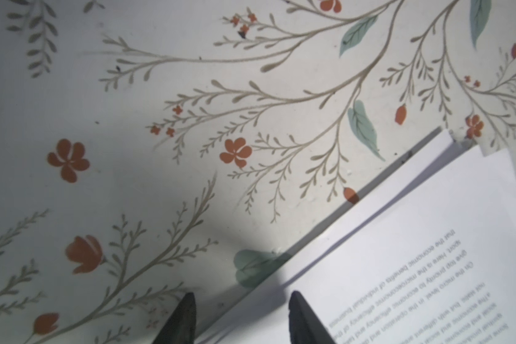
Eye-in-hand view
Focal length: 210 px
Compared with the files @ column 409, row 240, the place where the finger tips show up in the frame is lower.
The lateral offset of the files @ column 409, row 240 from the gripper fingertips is 9.3 cm to the right.
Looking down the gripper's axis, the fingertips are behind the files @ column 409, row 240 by 2.6 cm.
